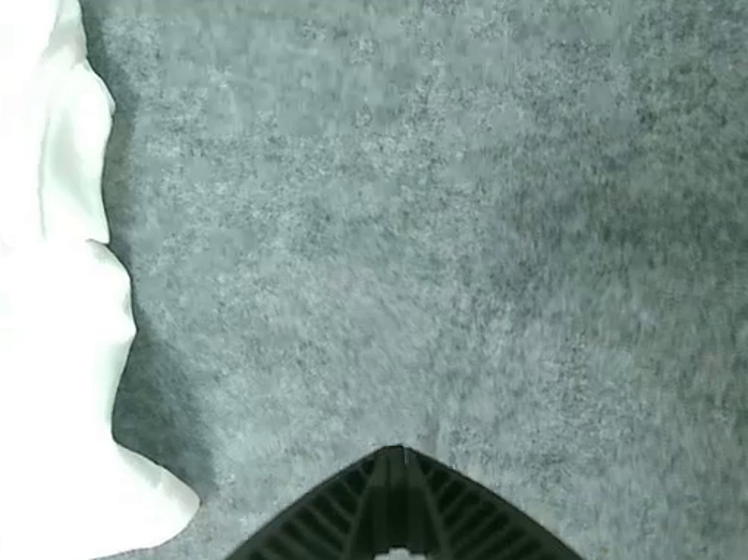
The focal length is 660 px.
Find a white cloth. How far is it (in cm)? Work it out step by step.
Pixel: (68, 499)
Edge pixels: (87, 559), (88, 65)
Apparent span = √((88 - 87)² + (559 - 65)²) = 494 px
Physical span ≈ 16.5 cm
Distance = focal length × physical span / apparent span = 660 × 16.5 / 494 = 22.0 cm
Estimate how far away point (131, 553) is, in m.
0.242
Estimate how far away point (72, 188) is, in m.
0.208
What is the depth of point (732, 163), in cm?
21.4
